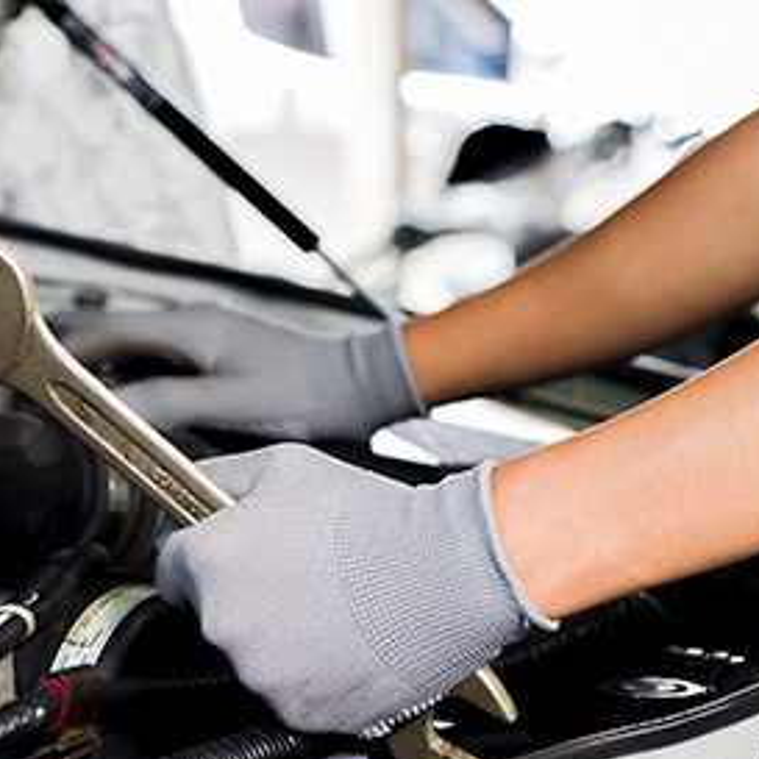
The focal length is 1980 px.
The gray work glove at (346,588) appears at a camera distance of 73 centimetres.
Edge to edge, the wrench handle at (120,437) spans 2 centimetres.
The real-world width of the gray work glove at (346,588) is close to 10 centimetres.
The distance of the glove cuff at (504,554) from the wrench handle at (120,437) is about 16 centimetres.
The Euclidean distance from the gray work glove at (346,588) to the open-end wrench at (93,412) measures 12 centimetres.
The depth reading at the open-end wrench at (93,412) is 77 centimetres.
